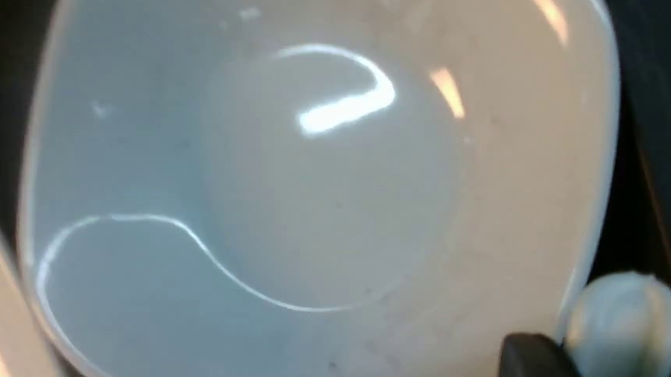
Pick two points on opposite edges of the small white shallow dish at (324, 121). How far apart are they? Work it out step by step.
True size ≈ 13.0 cm
Opposite edges: (22, 192), (607, 192)
Size in pixels = 607 - 22 = 585 px
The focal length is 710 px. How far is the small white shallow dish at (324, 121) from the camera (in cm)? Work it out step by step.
Distance = focal length · true size / size in pixels = 710 · 13.0 / 585 = 15.8 cm
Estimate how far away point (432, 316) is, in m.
0.16
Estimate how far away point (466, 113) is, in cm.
16.4
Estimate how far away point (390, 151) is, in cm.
16.8
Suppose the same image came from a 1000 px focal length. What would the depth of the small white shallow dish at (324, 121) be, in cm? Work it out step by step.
Distance = focal length · true size / size in pixels = 1000 · 13.0 / 585 = 22.2 cm
